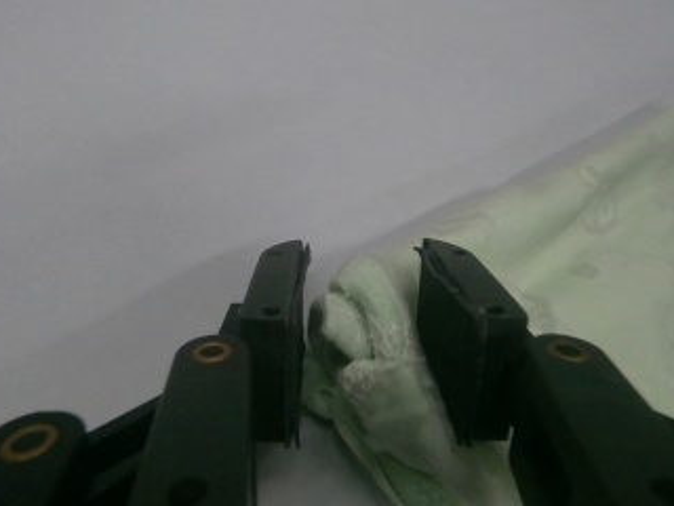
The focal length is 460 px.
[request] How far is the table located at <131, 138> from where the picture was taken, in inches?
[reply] 4.9
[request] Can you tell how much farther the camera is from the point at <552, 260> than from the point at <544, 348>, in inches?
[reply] 2.0
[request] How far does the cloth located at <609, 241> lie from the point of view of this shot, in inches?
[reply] 5.3
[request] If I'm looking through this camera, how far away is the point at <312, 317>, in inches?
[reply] 3.4
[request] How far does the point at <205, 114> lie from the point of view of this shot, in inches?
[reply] 5.4
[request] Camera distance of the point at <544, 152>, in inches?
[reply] 6.7
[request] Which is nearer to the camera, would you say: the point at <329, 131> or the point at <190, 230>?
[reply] point at <190, 230>
